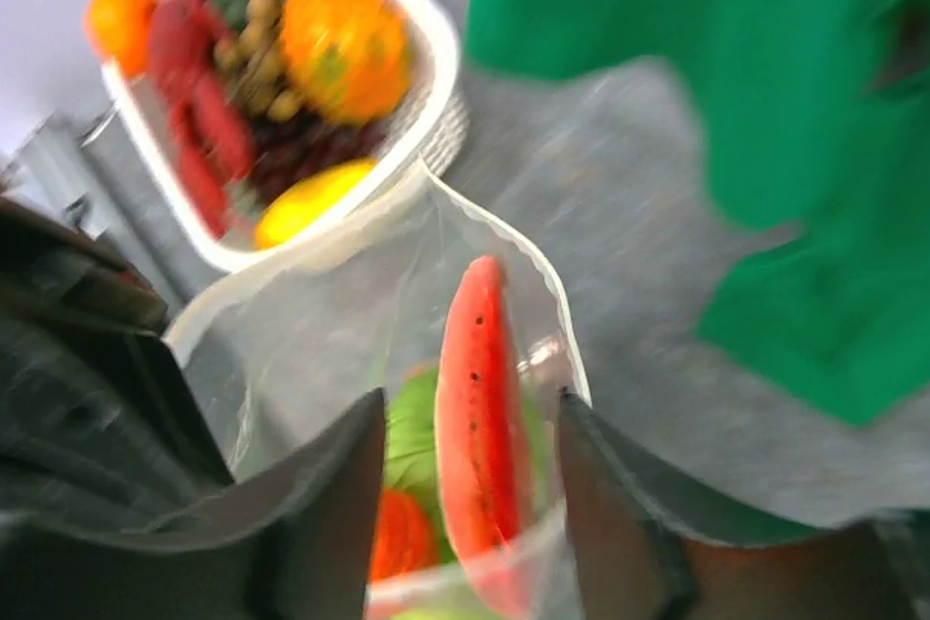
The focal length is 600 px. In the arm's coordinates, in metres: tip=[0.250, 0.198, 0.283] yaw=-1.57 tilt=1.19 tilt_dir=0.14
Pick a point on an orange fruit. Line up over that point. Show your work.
Orange fruit: at (347, 49)
Spot straight below the gripper: (604, 473)
Error right in the picture ≈ -0.151 m
Error up in the picture ≈ 0.294 m
Picture right, in the arm's axes = (cos(yaw), sin(yaw)) = (cos(-1.57), sin(-1.57)) = (0.001, -1.000)
Picture up, in the arm's axes = (-sin(yaw), cos(yaw)) = (1.000, 0.001)
Move = error right × picture right + error up × picture up = -0.151 × (0.001, -1.000) + 0.294 × (1.000, 0.001) = (0.294, 0.151) m
Target = tip + move = (0.250, 0.198) + (0.294, 0.151) = (0.544, 0.349) m
Length of the move = √(0.294² + 0.151²) = 0.331 m
Lined up before the move (within 0.02 m)? 0.331 ≥ 0.02, so no
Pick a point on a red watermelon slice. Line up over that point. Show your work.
Red watermelon slice: at (479, 435)
Spot straight below the gripper: (604, 473)
Error right in the picture ≈ -0.028 m
Error up in the picture ≈ 0.005 m
Picture right, in the arm's axes = (cos(yaw), sin(yaw)) = (cos(-1.57), sin(-1.57)) = (0.001, -1.000)
Picture up, in the arm's axes = (-sin(yaw), cos(yaw)) = (1.000, 0.001)
Move = error right × picture right + error up × picture up = -0.028 × (0.001, -1.000) + 0.005 × (1.000, 0.001) = (0.005, 0.028) m
Target = tip + move = (0.250, 0.198) + (0.005, 0.028) = (0.255, 0.226) m
Length of the move = √(0.005² + 0.028²) = 0.028 m
Lined up before the move (within 0.02 m)? 0.028 ≥ 0.02, so no
